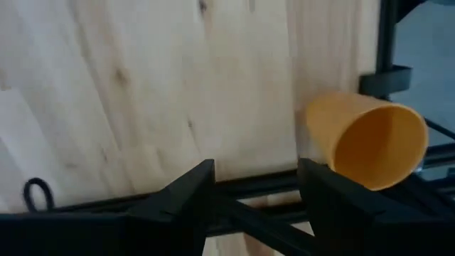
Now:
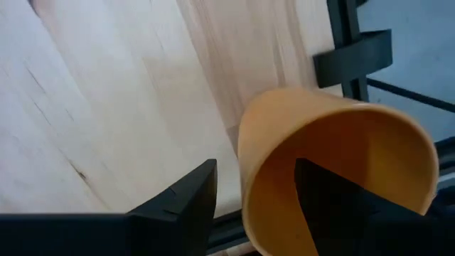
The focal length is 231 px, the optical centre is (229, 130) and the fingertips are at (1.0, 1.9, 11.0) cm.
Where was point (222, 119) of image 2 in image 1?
[292, 105]
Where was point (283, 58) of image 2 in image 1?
[342, 74]
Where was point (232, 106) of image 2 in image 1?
[301, 98]
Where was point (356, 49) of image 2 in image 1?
[388, 76]
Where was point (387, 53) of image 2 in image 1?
[406, 82]
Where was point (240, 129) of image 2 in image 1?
[308, 113]
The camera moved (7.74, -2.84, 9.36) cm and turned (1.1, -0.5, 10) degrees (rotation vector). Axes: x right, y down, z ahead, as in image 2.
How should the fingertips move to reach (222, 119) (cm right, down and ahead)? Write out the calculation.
Match in image 1: (292, 105)
Lens distortion: small
Without the rotation = (292, 105) rotated by (-1.1, 0.5, -10) degrees = (289, 99)
Disparity in x = 289 - 222 = 67 px
Pixels from centre = 289 - 229 = 60 px
Depth = (focal length · move right - pixels from centre · move ahead) / disparity = (231 · 7.74 - 60 · 9.36) / 67 = (1787.94 - 561.6) / 67 = 1226.34 / 67 = 18.3 cm
Right of the camera = (x - centre x) · depth / focal length = (222 - 229) · 18.3 / 231 = -0.6 cm
Down from the camera = (y - centre y) · depth / focal length = (119 - 130) · 18.3 / 231 = -0.9 cm
From the fingertips = (right, down, depth) - fingertips = (-0.6, -0.9, 18.3) - (1.0, 1.9, 11.0) = (-1.6, -2.8, 7.3) cm
Between the fingers? no
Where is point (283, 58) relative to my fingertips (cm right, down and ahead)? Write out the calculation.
Match in image 1: (342, 74)
Lens distortion: small
Without the rotation = (342, 74) rotated by (-1.1, 0.5, -10) degrees = (333, 60)
Disparity in x = 333 - 283 = 50 px
Pixels from centre = 333 - 229 = 104 px
Depth = (focal length · move right - pixels from centre · move ahead) / disparity = (231 · 7.74 - 104 · 9.36) / 50 = (1787.94 - 973.44) / 50 = 814.5 / 50 = 16.3 cm
Right of the camera = (x - centre x) · depth / focal length = (283 - 229) · 16.3 / 231 = 3.8 cm
Down from the camera = (y - centre y) · depth / focal length = (58 - 130) · 16.3 / 231 = -5.1 cm
From the fingertips = (right, down, depth) - fingertips = (3.8, -5.1, 16.3) - (1.0, 1.9, 11.0) = (2.8, -7.0, 5.3) cm
Between the fingers? no
